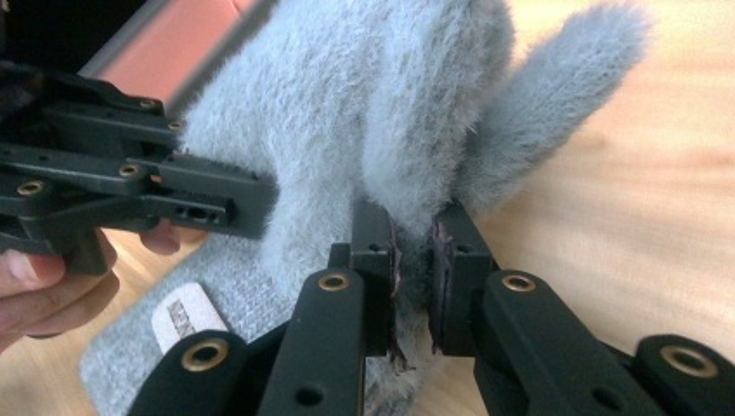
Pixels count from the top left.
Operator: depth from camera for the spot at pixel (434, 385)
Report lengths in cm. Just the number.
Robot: 17.1
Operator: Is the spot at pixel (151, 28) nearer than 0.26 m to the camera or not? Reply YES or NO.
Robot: NO
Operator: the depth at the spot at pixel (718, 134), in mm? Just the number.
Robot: 174
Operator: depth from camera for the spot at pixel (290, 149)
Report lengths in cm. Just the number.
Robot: 11.7
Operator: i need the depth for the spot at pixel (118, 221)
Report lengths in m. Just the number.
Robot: 0.111
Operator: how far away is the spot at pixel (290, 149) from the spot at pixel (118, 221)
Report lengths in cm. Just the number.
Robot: 5.5
